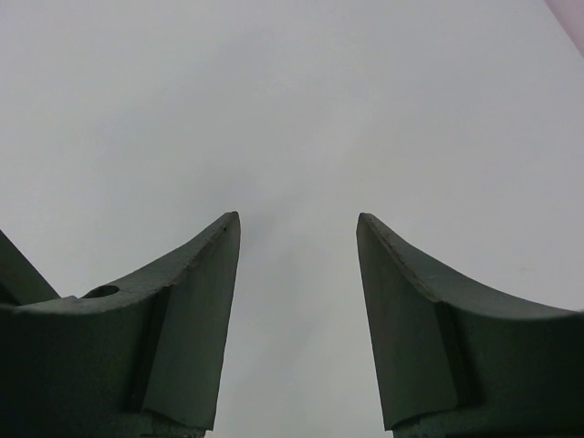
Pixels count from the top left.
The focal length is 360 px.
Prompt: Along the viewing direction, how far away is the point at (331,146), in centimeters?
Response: 39.4 centimeters

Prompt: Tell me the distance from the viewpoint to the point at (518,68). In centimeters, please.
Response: 48.3 centimeters

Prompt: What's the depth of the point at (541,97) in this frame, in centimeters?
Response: 48.8 centimeters

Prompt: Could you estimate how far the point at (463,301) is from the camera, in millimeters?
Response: 68 millimeters

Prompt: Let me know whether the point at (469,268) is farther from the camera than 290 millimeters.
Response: yes

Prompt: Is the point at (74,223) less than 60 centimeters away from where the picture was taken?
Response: yes

